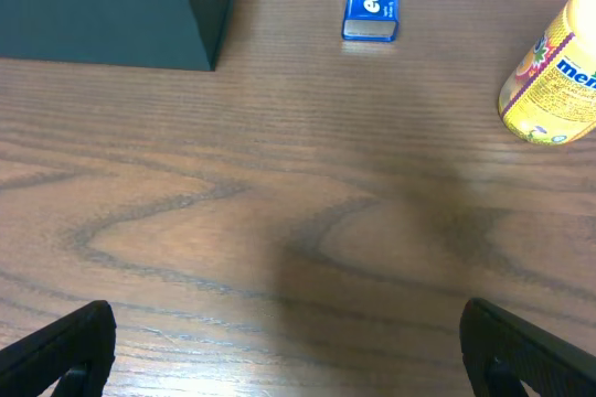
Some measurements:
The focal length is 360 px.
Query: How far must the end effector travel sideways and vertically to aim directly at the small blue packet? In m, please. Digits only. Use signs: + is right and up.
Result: (0.060, 0.078)
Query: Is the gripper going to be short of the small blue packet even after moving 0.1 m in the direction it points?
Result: yes
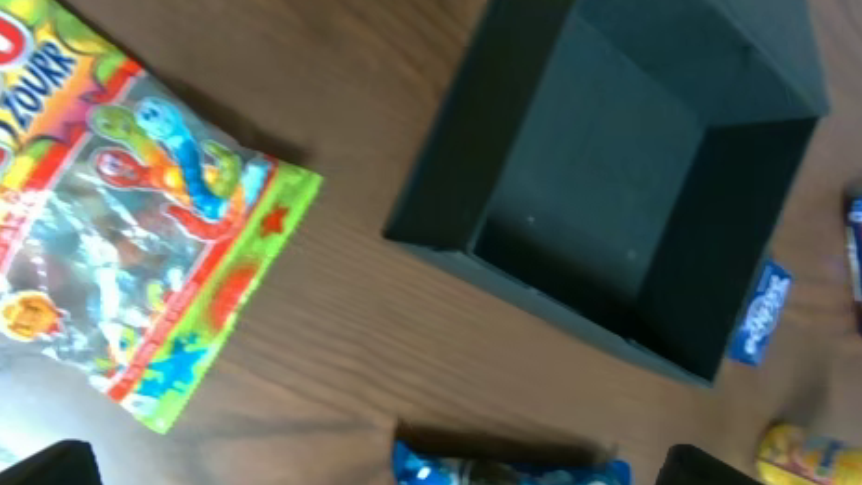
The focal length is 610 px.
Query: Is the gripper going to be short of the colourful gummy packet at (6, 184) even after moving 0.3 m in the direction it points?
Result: no
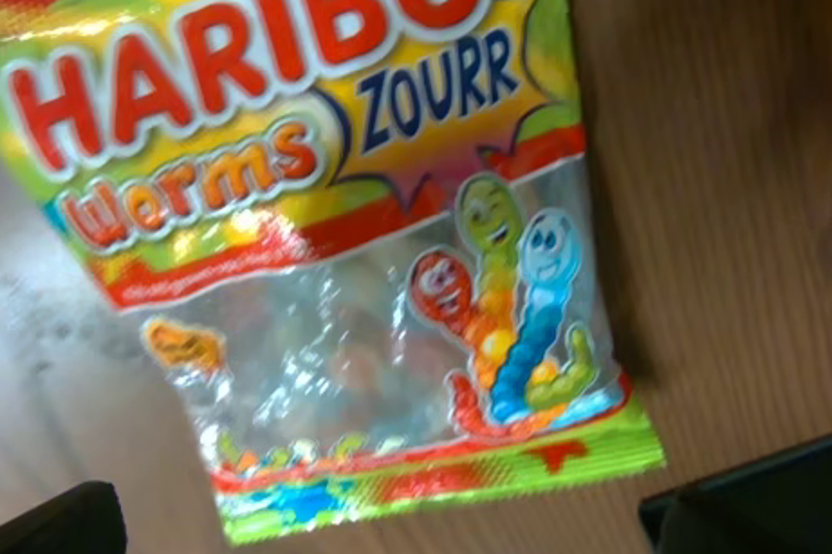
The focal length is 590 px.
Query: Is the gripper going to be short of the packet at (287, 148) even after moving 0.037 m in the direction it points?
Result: yes
